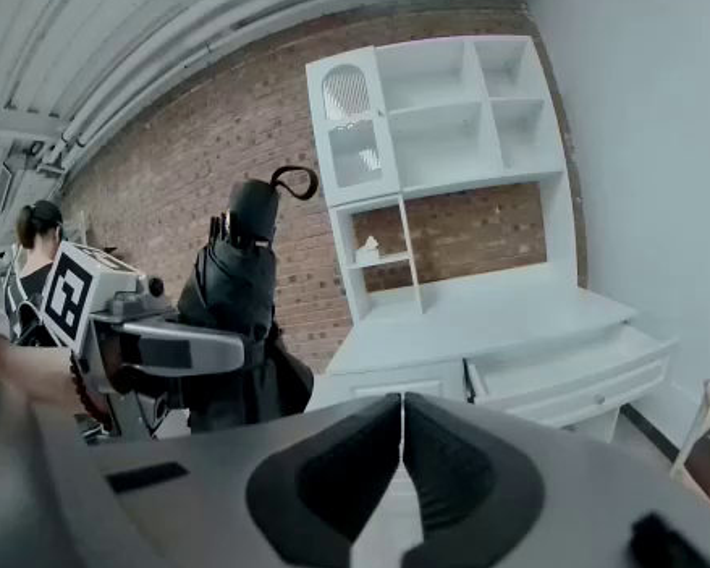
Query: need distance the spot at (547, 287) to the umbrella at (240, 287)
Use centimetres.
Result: 115.7 centimetres
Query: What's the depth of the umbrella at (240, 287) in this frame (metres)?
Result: 0.183 metres
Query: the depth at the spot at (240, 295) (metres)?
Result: 0.182 metres
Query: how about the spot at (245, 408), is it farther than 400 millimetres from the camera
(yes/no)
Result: No
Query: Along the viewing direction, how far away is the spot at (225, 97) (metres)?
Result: 1.296 metres
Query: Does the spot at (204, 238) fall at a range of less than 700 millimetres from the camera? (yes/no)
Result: No
